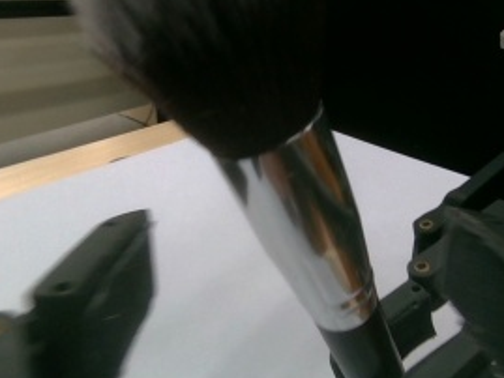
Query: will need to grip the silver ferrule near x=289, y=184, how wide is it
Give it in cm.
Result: 1.9 cm.
